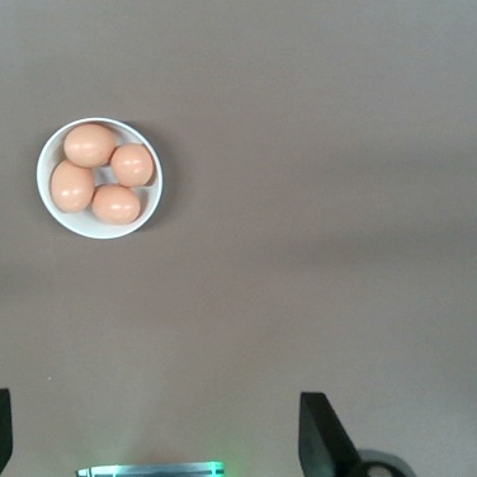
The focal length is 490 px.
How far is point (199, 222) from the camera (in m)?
0.536
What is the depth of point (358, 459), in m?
0.114
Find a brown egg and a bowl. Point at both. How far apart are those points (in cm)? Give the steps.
Brown egg: pixel (117, 206), depth: about 48.0 cm
Bowl: pixel (83, 222), depth: about 49.5 cm
Gap in the image plane: about 4.0 cm
Depth gap = 49.5 - 48.0 = 1.5 cm
Total distance = sqrt(gap in the image plane^2 + depth gap^2) = sqrt(4.0^2 + 1.5^2) = 4.3 cm
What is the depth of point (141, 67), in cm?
48.0
